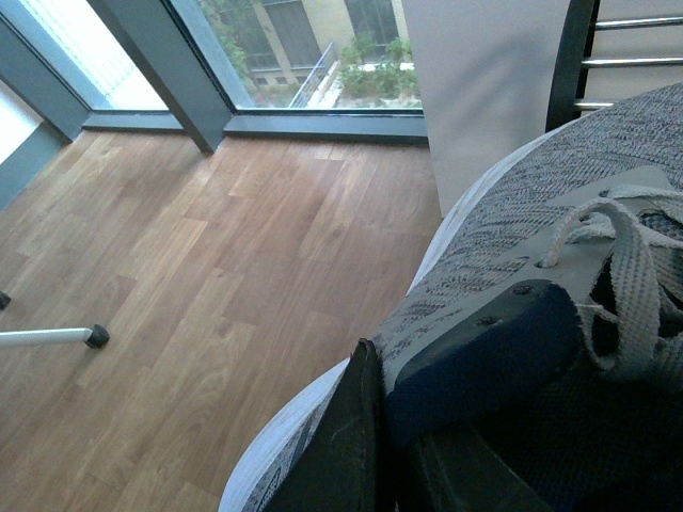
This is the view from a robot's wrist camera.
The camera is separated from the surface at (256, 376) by 34.1 inches.
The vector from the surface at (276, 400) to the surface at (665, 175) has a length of 31.4 inches.
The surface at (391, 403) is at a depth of 2.9 inches.
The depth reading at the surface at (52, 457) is 36.1 inches.
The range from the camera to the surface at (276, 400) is 32.3 inches.
